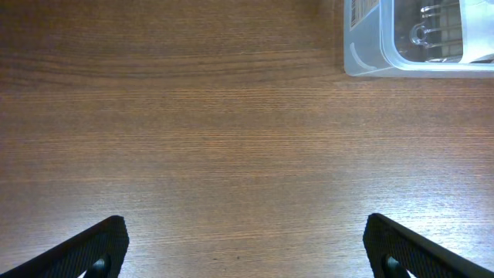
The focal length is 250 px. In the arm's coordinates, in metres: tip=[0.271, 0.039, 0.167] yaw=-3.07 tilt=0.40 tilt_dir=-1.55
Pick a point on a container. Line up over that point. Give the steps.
Container: at (414, 38)
Going straight down, the gripper lands at: (243, 161)
Offset right in the picture ≈ 0.184 m
Offset up in the picture ≈ 0.135 m
Picture right, in the arm's axes = (cos(yaw), sin(yaw)) = (cos(-3.07), sin(-3.07)) = (-0.997, -0.072)
Picture up, in the arm's axes = (-sin(yaw), cos(yaw)) = (0.072, -0.997)
Move = offset right * picture right + offset up * picture up = 0.184 * (-0.997, -0.072) + 0.135 * (0.072, -0.997) = (-0.174, -0.148) m
Goal = tip + move = (0.271, 0.039) + (-0.174, -0.148) = (0.097, -0.109) m
Distance to move = sqrt((-0.174)^2 + (-0.148)^2) = 0.228 m
Lined up before the move (within 0.02 m)? 0.228 >= 0.02, so no
